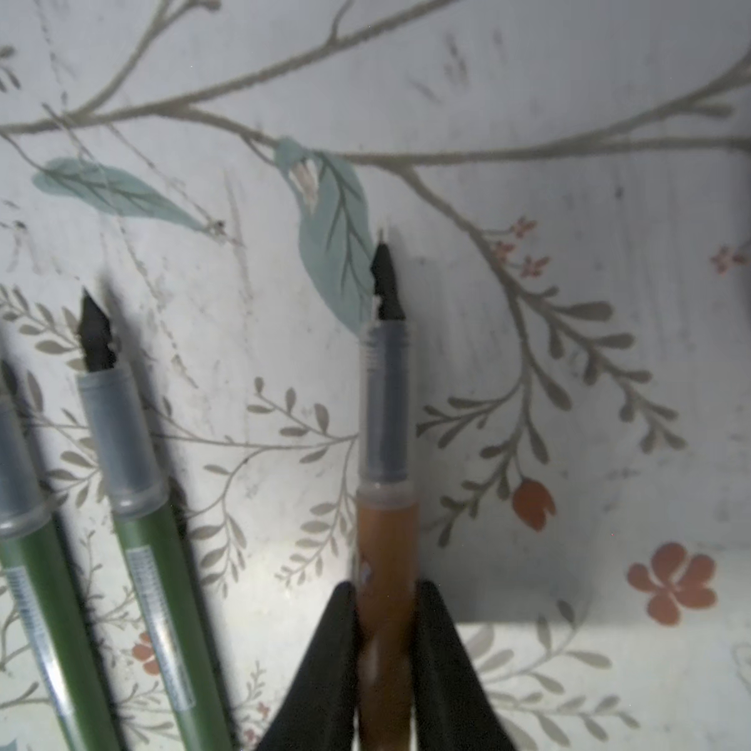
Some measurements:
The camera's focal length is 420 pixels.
What's the image-vertical offset of the uncapped golden-brown pen @ (x=387, y=513) from the gripper's line in the wrist camera? Round it. Up 3 cm.
